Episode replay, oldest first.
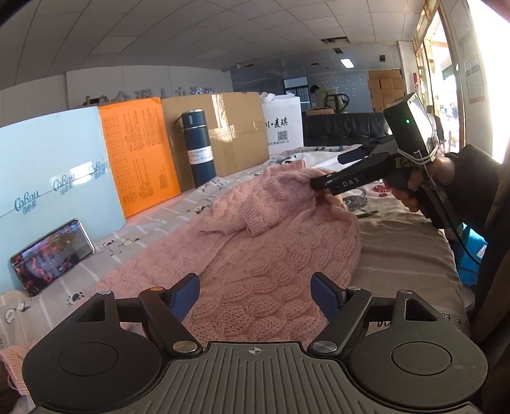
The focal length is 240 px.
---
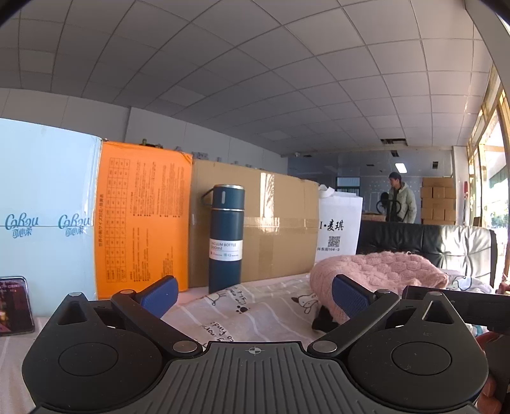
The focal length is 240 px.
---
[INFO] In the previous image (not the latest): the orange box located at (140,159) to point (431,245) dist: 60.4 cm
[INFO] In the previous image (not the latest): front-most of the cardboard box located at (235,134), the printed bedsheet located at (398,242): the printed bedsheet
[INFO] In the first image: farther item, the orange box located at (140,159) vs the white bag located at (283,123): the white bag
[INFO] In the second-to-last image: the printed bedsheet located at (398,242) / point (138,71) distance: 494.0 cm
